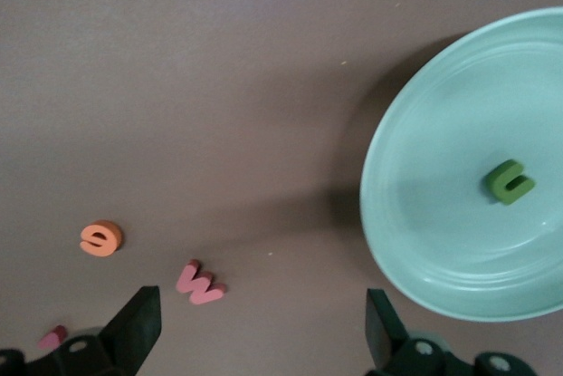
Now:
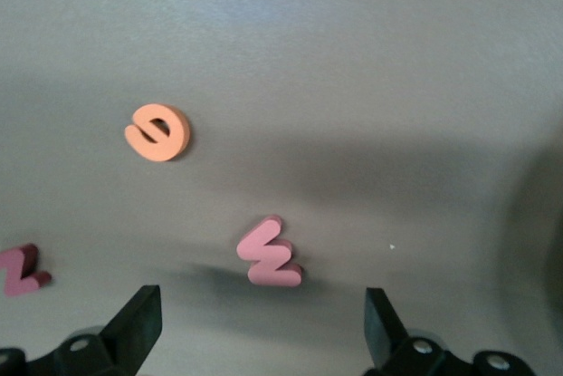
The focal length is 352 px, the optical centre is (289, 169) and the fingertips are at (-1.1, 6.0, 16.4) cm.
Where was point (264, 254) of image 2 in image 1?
[194, 286]
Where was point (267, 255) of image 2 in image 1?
[196, 285]
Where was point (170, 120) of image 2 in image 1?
[104, 231]
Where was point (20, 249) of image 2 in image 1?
[53, 331]
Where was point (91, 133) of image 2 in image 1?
[60, 253]
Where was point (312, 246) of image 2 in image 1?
[224, 269]
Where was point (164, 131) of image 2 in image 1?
[103, 238]
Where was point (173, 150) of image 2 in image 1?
[113, 247]
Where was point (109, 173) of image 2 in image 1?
[82, 271]
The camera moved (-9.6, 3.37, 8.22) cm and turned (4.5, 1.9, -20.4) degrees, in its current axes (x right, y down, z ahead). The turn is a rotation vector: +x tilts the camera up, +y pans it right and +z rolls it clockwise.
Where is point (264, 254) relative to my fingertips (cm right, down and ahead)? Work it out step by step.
In image 1: (194, 286)
Lens distortion: small
Corrected for the turn = (194, 286) rotated by (-4.5, -1.9, 20.4) degrees = (138, 274)
Disparity in x = 138 − 264 = -126 px
Pixels from centre = 138 − 289 = -151 px
Depth = (focal length × move right − pixels from centre × move ahead) / disparity = (352 × (-9.6) − (-151) × 8.22) / (-126) = (-3379.2 − (-1241.22)) / (-126) = -2137.98 / (-126) = 17.0 cm
Right of the camera = (x − centre x) × depth / focal length = (264 − 289) × 17.0 / 352 = -1.2 cm
Down from the camera = (y − centre y) × depth / focal length = (254 − 169) × 17.0 / 352 = 4.1 cm
From the fingertips = (right, down, depth) − fingertips = (-1.2, 4.1, 17.0) − (-1.1, 6.0, 16.4) = (-0.1, -1.9, 0.6) cm
If I closed now, would that point be between the fingertips? maybe
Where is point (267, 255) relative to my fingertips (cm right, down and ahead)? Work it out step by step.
In image 1: (196, 285)
Lens distortion: small
Corrected for the turn = (196, 285) rotated by (-4.5, -1.9, 20.4) degrees = (140, 274)
Disparity in x = 140 − 267 = -127 px
Pixels from centre = 140 − 289 = -149 px
Depth = (focal length × move right − pixels from centre × move ahead) / disparity = (352 × (-9.6) − (-149) × 8.22) / (-127) = (-3379.2 − (-1224.78)) / (-127) = -2154.42 / (-127) = 17.0 cm
Right of the camera = (x − centre x) × depth / focal length = (267 − 289) × 17.0 / 352 = -1.1 cm
Down from the camera = (y − centre y) × depth / focal length = (255 − 169) × 17.0 / 352 = 4.2 cm
From the fingertips = (right, down, depth) − fingertips = (-1.1, 4.2, 17.0) − (-1.1, 6.0, 16.4) = (0.0, -1.8, 0.6) cm
If I closed now, would that point be between the fingertips? maybe
